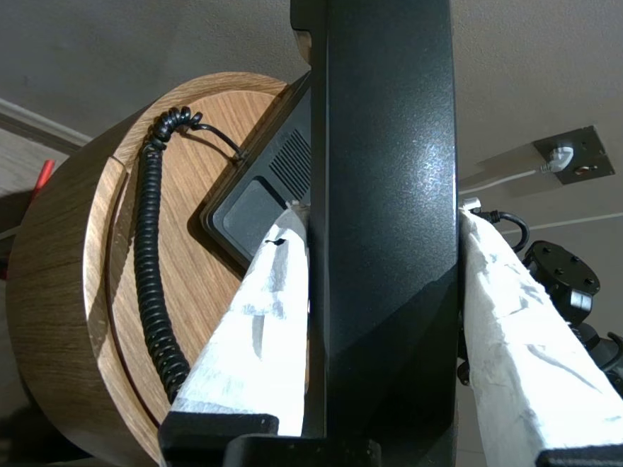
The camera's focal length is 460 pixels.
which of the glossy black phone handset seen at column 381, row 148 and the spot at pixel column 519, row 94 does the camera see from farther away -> the spot at pixel column 519, row 94
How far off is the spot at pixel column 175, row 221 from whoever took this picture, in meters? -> 0.381 meters
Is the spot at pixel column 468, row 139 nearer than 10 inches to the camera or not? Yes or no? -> no
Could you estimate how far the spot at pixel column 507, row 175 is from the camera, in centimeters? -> 86.2 centimeters
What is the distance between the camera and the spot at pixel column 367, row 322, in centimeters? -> 9.3 centimeters
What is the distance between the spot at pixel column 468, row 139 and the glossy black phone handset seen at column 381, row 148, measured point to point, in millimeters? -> 709 millimeters
